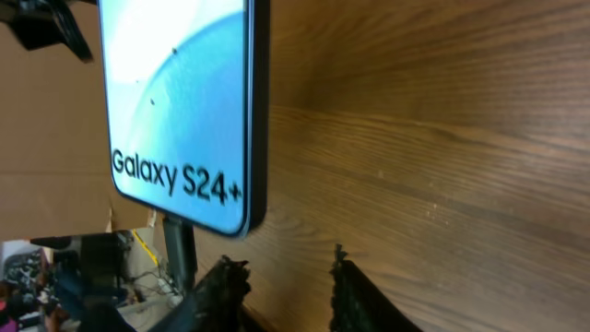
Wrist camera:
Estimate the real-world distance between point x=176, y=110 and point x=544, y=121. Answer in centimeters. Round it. Between point x=176, y=110 and point x=544, y=121, the distance is 29 cm.
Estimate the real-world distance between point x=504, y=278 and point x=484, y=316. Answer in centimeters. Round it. Between point x=504, y=278 and point x=484, y=316, the distance is 4 cm.
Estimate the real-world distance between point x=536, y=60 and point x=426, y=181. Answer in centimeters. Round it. Between point x=536, y=60 and point x=426, y=181, the distance is 14 cm.
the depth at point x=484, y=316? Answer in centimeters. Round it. Relative to the camera, point x=484, y=316 sits at a depth of 28 cm.
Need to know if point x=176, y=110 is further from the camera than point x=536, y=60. no
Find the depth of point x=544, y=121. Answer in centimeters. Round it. In this image, the depth of point x=544, y=121 is roughly 25 cm.
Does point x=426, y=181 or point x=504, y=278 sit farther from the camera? Checking point x=426, y=181 against point x=504, y=278, the farther from the camera turns out to be point x=426, y=181.
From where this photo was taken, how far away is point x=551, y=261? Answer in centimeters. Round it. The depth at point x=551, y=261 is 24 cm.
